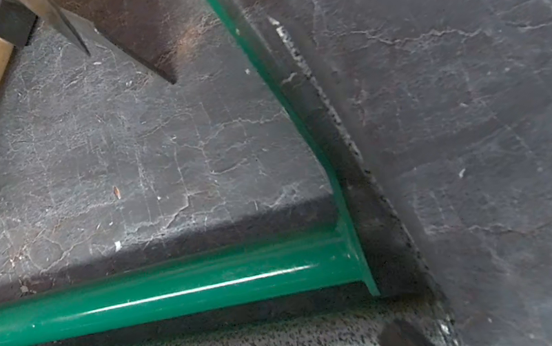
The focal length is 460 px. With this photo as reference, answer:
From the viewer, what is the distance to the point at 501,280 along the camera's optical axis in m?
0.20

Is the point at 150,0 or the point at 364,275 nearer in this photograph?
the point at 364,275

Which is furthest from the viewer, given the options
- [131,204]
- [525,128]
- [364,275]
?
[131,204]

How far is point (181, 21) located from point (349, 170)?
0.346 feet

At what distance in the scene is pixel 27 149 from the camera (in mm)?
246

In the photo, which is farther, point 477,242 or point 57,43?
point 57,43

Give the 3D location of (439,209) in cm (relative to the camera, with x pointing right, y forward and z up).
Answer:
(5.8, 20.5, -1.1)

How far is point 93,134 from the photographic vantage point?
0.777ft

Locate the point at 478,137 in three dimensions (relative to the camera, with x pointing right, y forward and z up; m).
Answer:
(0.073, 0.204, 0.015)

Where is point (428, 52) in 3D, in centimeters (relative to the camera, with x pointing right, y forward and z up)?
(5.9, 20.8, 4.7)

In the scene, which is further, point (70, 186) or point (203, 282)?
point (70, 186)

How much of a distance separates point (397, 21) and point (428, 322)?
4.32 inches

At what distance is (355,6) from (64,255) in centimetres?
18.5

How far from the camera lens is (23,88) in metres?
0.25

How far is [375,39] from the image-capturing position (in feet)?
0.70

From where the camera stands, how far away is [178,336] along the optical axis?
19.8 cm

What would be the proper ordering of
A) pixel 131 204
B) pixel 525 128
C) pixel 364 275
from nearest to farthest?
pixel 364 275 < pixel 525 128 < pixel 131 204

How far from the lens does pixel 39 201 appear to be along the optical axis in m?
0.24

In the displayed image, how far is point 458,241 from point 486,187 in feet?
0.07

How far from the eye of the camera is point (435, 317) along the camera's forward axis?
172 mm

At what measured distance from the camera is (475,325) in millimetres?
201

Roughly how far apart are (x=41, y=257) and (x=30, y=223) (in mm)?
19
